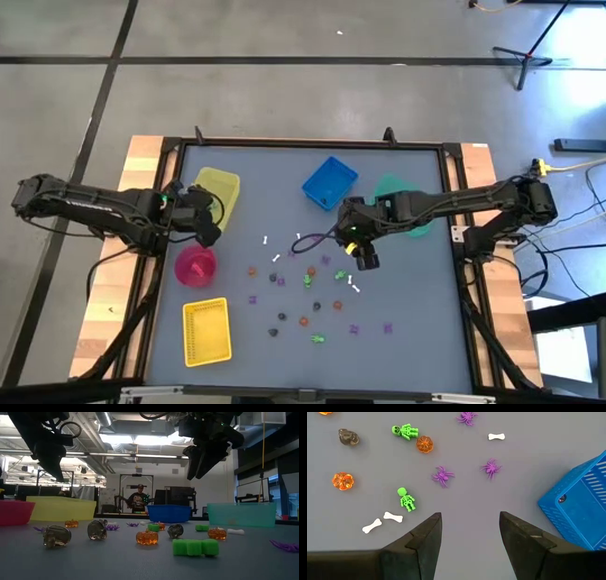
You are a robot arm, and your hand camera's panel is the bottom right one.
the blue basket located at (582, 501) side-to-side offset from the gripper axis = right by 201 millimetres
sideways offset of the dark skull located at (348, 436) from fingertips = left by 150 millimetres
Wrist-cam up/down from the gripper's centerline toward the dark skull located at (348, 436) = up
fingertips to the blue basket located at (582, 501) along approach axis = 136 millimetres
